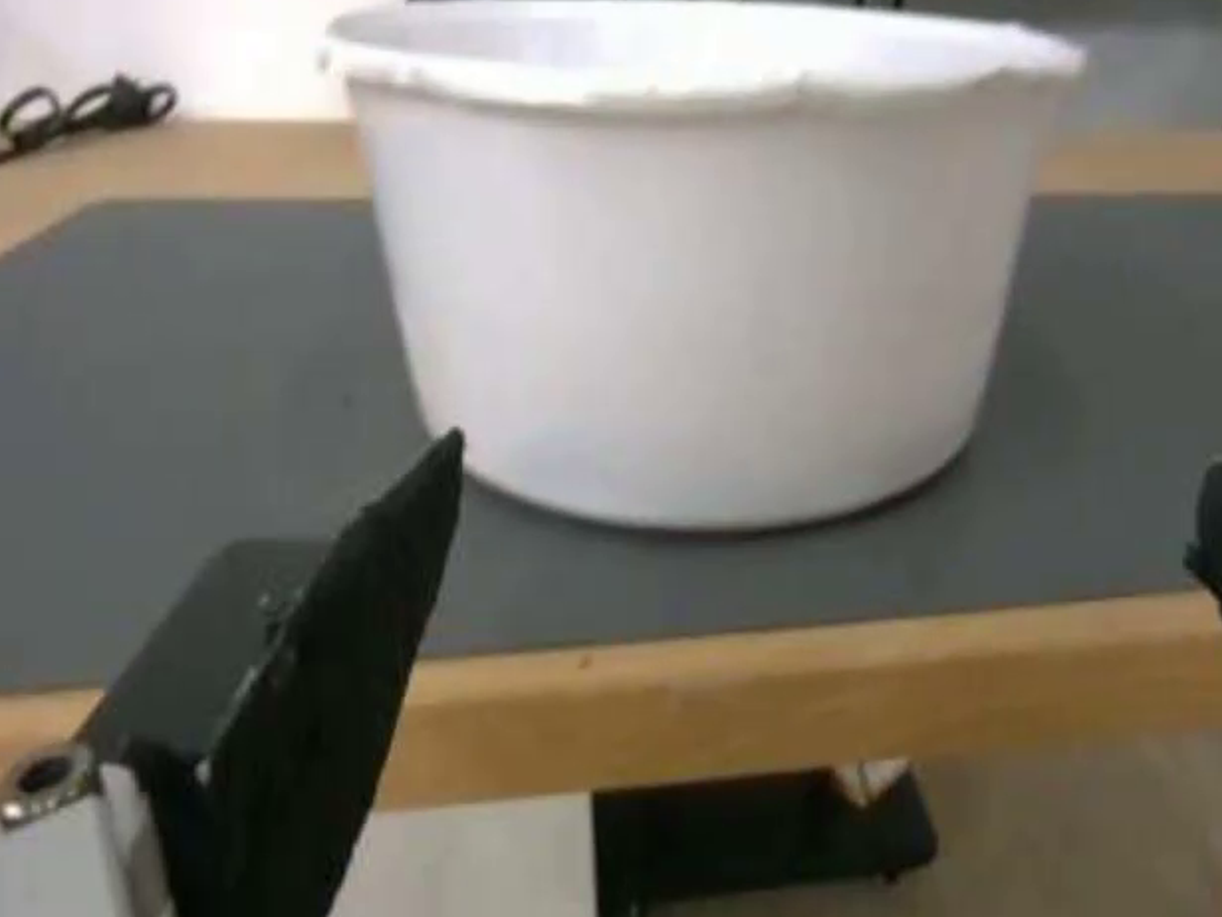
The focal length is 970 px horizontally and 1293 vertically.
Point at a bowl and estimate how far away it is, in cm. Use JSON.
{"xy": [695, 253], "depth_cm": 24.1}
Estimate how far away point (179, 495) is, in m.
0.285
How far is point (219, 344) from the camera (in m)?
0.377
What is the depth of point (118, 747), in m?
0.079
